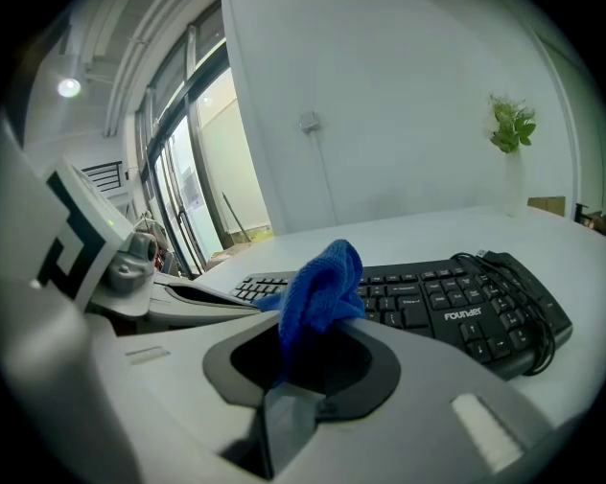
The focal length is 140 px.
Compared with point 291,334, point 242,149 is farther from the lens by 1007 mm.
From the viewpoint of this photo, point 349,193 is 635 mm away.
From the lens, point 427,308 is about 106 mm away.
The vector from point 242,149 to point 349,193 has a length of 1039 mm.
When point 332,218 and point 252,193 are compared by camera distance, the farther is point 252,193.
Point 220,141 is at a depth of 1134 mm.
